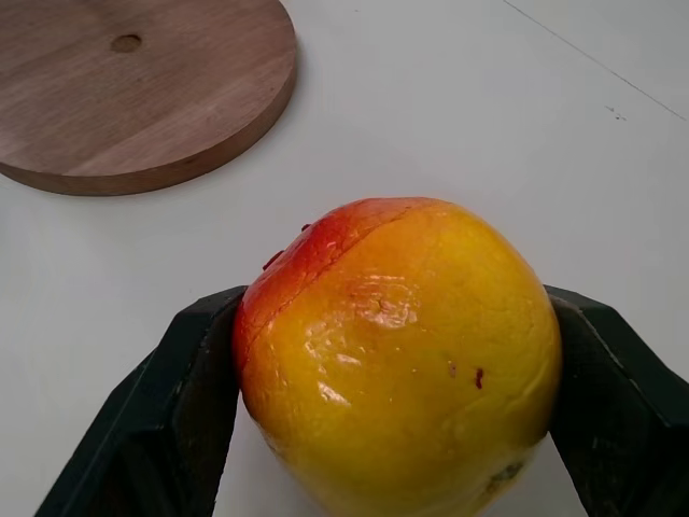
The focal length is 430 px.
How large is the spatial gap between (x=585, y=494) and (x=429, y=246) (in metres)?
0.051

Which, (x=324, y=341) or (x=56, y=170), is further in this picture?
(x=56, y=170)

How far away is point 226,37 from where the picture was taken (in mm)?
183

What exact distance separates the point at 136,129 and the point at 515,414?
15.4cm

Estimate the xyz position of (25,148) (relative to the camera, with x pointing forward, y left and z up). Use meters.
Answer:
(0.149, 0.112, 0.039)

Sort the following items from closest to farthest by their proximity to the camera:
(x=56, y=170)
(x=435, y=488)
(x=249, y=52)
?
(x=435, y=488) < (x=56, y=170) < (x=249, y=52)

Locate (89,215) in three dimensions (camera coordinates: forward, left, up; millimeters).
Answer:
(150, 88, 15)

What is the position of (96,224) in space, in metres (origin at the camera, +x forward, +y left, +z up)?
(0.148, 0.085, 0.012)

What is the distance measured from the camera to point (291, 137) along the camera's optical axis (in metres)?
0.172

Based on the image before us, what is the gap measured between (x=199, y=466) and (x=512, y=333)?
54 mm

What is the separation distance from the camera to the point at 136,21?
0.184 meters

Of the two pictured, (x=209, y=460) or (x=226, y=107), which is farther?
(x=226, y=107)

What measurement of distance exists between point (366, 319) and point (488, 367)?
0.065 feet

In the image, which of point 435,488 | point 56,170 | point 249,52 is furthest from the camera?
point 249,52

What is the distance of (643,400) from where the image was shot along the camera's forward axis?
59 millimetres

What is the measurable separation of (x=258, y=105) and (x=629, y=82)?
0.588ft

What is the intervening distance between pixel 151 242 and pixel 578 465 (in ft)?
0.444

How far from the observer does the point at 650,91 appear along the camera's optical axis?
20.3cm

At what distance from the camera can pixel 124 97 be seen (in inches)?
6.42

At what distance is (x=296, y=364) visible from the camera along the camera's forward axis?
6.7 centimetres

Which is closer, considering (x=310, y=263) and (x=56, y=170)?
(x=310, y=263)

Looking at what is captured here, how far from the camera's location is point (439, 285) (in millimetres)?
67

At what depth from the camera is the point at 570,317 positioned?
0.077 m
